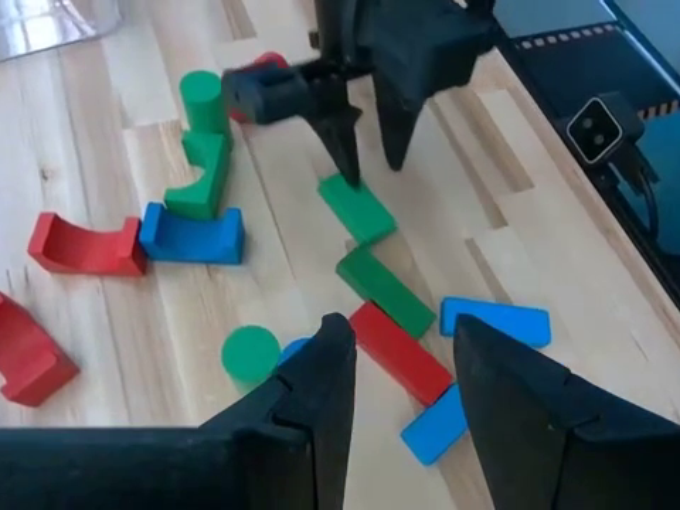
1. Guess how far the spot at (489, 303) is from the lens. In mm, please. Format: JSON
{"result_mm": 314}
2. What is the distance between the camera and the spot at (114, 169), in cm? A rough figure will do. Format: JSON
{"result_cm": 35}
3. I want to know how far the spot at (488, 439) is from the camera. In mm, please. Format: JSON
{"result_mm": 83}
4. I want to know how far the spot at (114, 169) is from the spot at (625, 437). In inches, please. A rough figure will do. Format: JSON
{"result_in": 15}
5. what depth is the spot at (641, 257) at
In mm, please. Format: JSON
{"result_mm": 362}
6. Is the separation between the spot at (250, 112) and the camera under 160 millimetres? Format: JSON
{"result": false}
